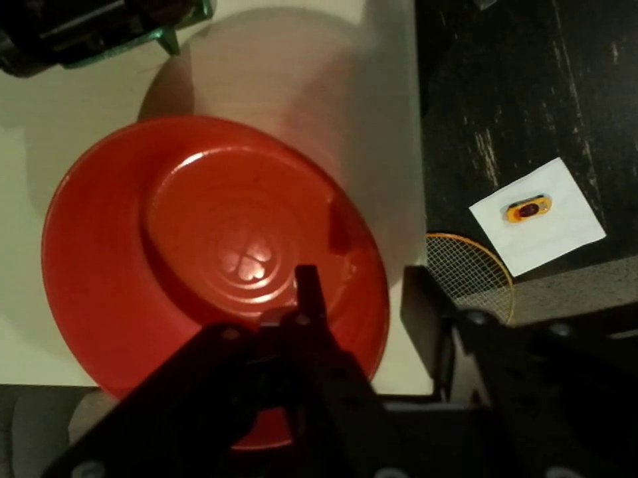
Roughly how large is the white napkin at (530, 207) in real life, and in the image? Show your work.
True span ≈ 16.3 cm
Endpoints: (515, 181), (557, 256)
Span in the image = sqrt((557 - 515)^2 + (256 - 181)^2) = 86 px
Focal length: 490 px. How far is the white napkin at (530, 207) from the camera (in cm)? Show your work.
Depth = focal length * true span / span in the image = 490 * 16.3 / 86 = 92.9 cm
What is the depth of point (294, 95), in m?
0.17
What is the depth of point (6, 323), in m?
0.25
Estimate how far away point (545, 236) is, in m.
0.88
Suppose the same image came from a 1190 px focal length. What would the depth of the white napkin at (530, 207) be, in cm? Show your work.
Depth = focal length * true span / span in the image = 1190 * 16.3 / 86 = 225.5 cm
